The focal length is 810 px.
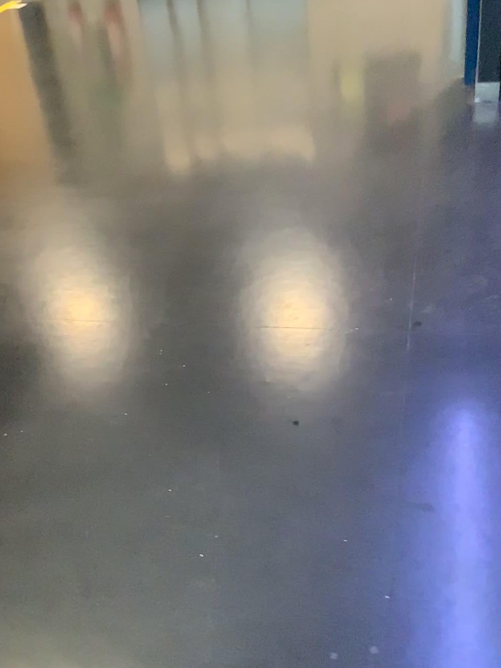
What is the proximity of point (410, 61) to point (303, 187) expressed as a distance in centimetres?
162

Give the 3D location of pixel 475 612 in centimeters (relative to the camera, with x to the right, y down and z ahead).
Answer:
(41, 51, 149)

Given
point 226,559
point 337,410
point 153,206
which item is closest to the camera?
point 226,559

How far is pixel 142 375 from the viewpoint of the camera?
222cm

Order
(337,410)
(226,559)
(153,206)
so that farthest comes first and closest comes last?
(153,206) > (337,410) > (226,559)

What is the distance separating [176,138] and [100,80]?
1097mm

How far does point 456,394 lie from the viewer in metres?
2.00

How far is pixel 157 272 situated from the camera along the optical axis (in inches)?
106

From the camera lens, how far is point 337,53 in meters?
4.53

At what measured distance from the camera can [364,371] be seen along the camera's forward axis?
2.13 metres

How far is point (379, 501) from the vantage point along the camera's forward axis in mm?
1748

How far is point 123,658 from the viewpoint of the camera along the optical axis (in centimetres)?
150

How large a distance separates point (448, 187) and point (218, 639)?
1.99 meters

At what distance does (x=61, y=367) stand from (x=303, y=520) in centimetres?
90

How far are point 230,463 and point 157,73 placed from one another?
3.20m

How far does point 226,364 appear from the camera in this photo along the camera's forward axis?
222 centimetres

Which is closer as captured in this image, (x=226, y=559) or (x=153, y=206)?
(x=226, y=559)

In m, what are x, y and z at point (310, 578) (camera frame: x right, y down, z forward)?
(0.12, 0.48, 1.60)

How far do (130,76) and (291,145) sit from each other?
1.48m

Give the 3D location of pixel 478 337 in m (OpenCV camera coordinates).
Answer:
(0.62, 0.01, 2.19)

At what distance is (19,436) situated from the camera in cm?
205

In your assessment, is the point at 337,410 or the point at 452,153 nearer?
the point at 337,410
